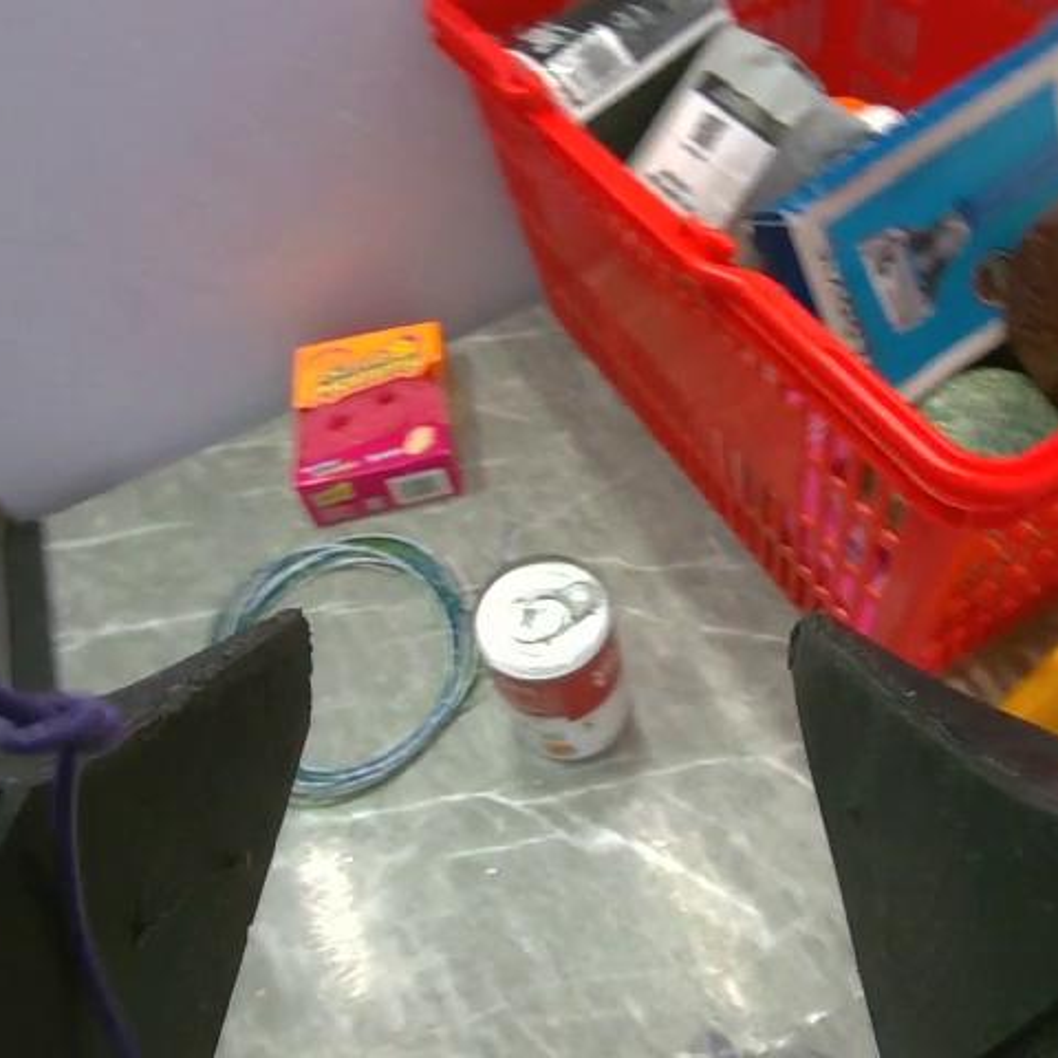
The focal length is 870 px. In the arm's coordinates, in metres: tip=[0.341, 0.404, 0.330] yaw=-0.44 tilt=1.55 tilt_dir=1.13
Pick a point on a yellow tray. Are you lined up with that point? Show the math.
Yellow tray: pixel (1039, 691)
Going straight down, the gripper lands at: (661, 988)
Offset right in the image ≈ 0.179 m
Offset up in the image ≈ 0.105 m
Image right, in the arm's axes = (cos(yaw), sin(yaw)) = (cos(-0.44), sin(-0.44)) = (0.905, -0.426)
Image up, in the arm's axes = (-sin(yaw), cos(yaw)) = (0.426, 0.905)
Move = offset right · image right + offset up · image up = 0.179 · (0.905, -0.426) + 0.105 · (0.426, 0.905) = (0.207, 0.019) m
Target = tip + move = (0.341, 0.404) + (0.207, 0.019) = (0.548, 0.423) m
Distance to move = √(0.207² + 0.019²) = 0.208 m
Lined up (within 0.02 m)? 0.208 ≥ 0.02, so no
